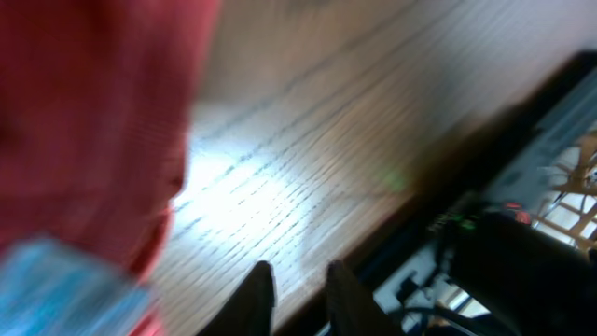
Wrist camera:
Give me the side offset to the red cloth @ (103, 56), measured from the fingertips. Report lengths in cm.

left by 7.6

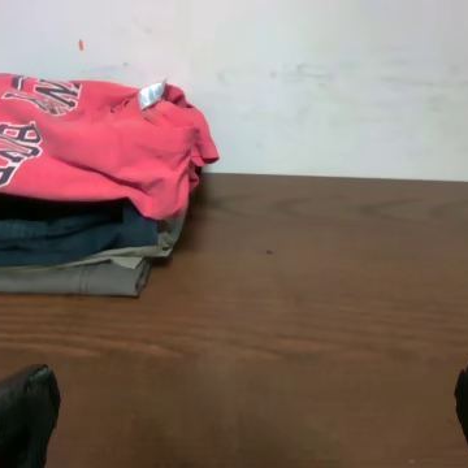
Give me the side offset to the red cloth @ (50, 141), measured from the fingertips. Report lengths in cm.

left by 18.1

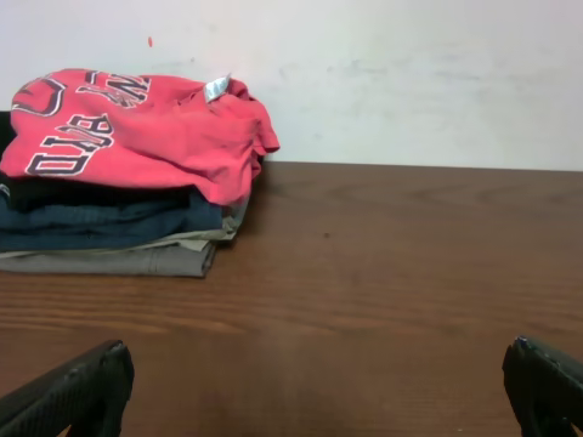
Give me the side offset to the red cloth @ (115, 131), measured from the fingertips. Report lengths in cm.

left by 19.0

